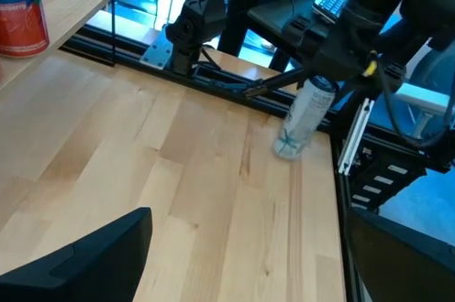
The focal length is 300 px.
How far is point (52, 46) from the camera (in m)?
0.374
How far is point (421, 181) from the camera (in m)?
1.999
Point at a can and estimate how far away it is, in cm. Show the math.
Pixel: (316, 95)
Endpoints: (290, 109), (317, 125)
Size in pixels = √((317 - 290)² + (125 - 109)²) = 31 px
Physical size ≈ 5.4 cm
Distance = focal length · physical size / size in pixels = 300 · 5.4 / 31 = 52.3 cm
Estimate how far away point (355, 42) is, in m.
0.390
